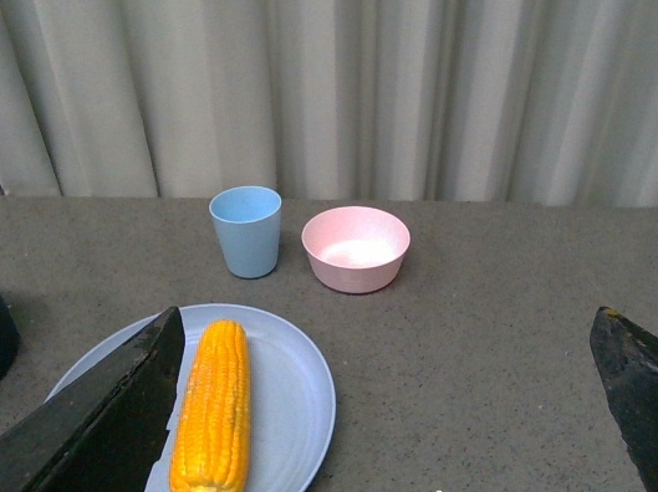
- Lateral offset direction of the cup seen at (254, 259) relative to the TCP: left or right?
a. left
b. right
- a
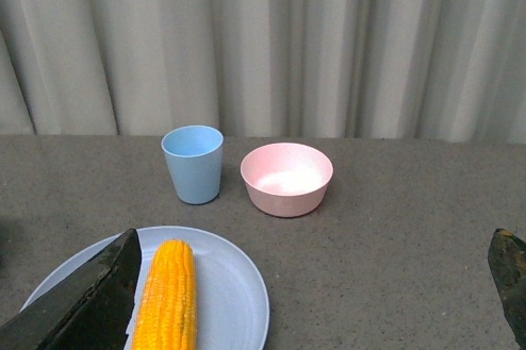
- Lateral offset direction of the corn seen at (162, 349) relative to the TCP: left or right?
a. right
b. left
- b
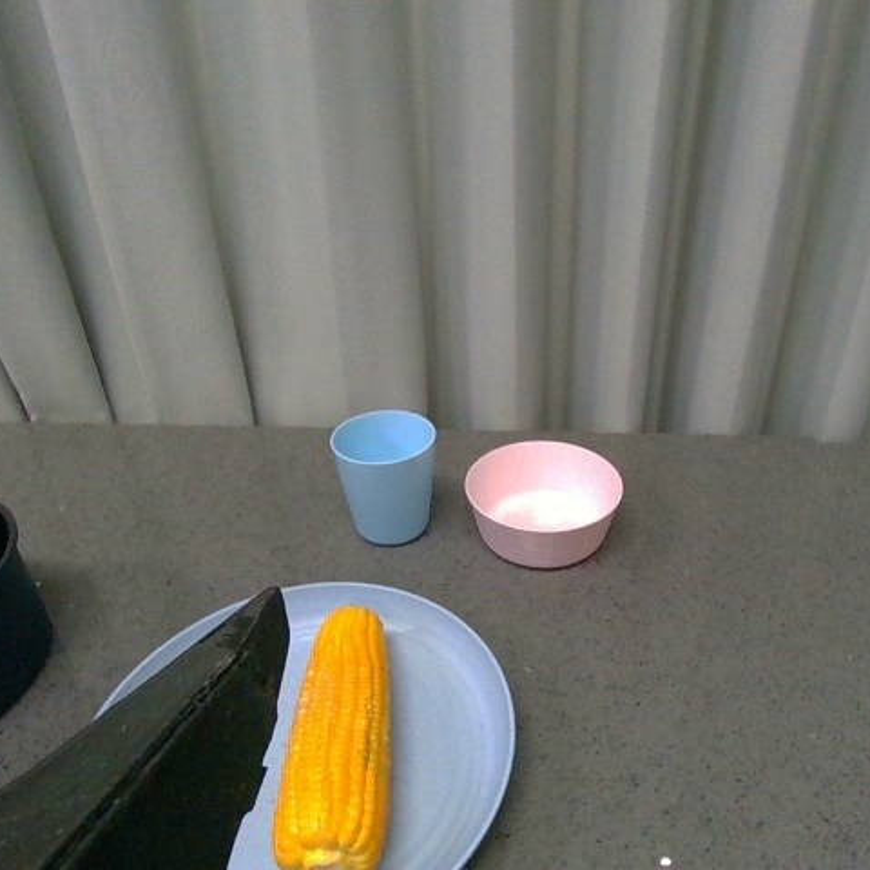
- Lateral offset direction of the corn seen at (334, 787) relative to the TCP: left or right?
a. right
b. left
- b
